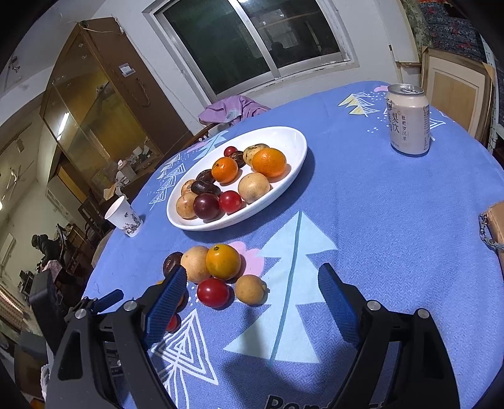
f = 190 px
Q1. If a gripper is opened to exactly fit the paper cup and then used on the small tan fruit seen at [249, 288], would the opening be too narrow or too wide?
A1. too wide

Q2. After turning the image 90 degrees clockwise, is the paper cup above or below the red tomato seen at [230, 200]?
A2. above

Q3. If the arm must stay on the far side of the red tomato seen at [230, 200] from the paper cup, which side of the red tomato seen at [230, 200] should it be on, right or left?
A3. right

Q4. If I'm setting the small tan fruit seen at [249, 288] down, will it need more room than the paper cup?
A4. no

